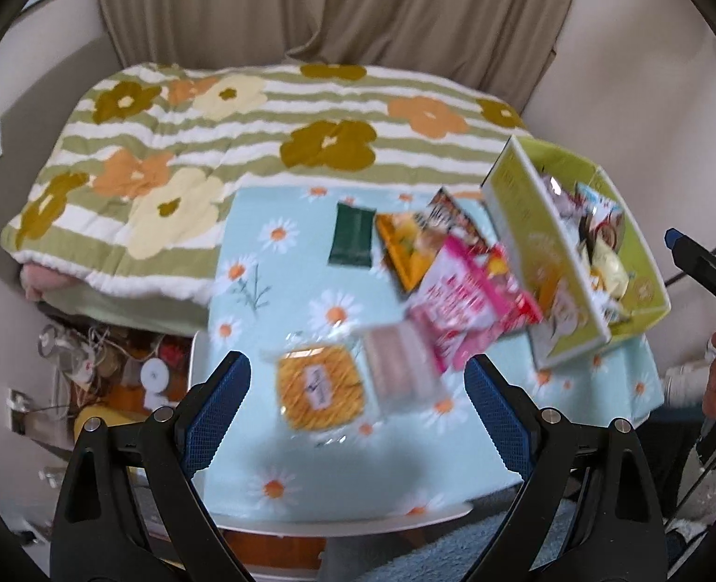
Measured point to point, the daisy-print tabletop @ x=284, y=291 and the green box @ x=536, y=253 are 0.317 m apart.
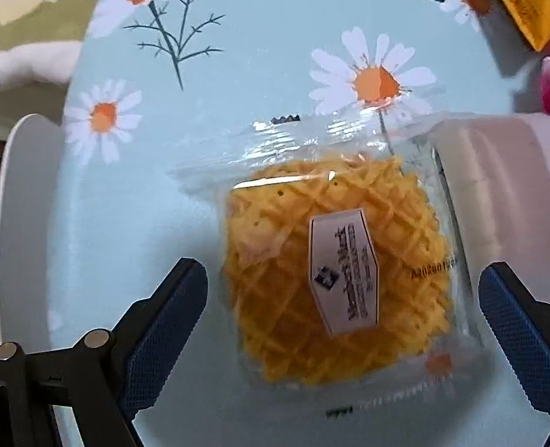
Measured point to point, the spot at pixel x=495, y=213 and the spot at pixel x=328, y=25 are 0.117 m apart.
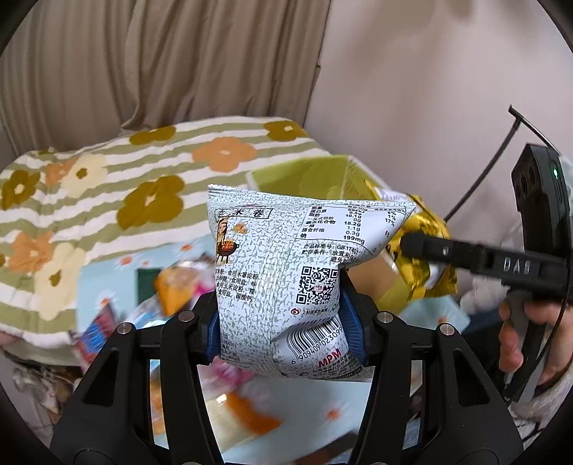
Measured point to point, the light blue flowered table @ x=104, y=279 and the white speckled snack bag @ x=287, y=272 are 0.421 m apart.
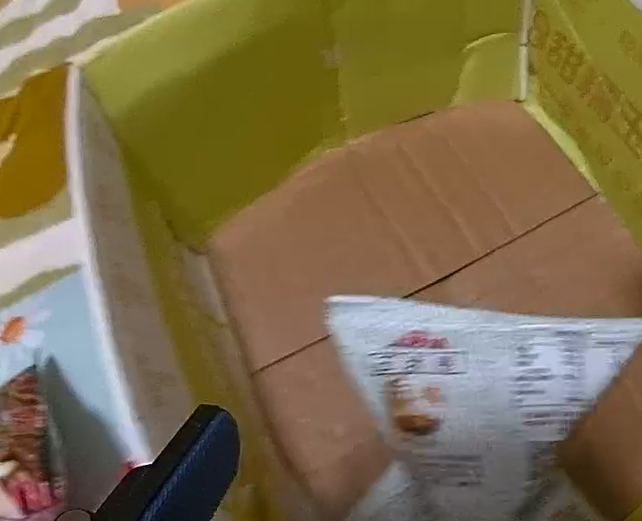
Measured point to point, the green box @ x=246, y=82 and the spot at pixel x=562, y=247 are 0.194 m apart.
